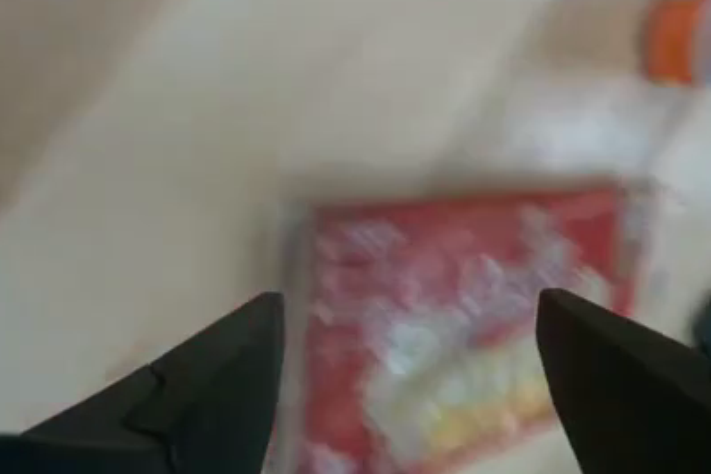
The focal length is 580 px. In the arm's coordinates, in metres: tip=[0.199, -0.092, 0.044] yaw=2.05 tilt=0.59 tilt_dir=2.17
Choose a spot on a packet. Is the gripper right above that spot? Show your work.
Packet: pixel (461, 337)
Spot straight below the gripper: (277, 231)
Gap right in the image ≈ 0.058 m
Gap up in the image ≈ -0.044 m
Image right, in the arm's axes = (cos(yaw), sin(yaw)) = (cos(2.05), sin(2.05)) = (-0.461, 0.887)
Image up, in the arm's axes = (-sin(yaw), cos(yaw)) = (-0.887, -0.461)
Move = gap right × image right + gap up × image up = 0.058 × (-0.461, 0.887) + (-0.044) × (-0.887, -0.461) = (0.012, 0.072) m
New position = tip + move = (0.199, -0.092) + (0.012, 0.072) = (0.211, -0.020) m
Distance to move = √(0.012² + 0.072²) = 0.073 m
Lined up (within 0.02 m)? 0.073 ≥ 0.02, so no
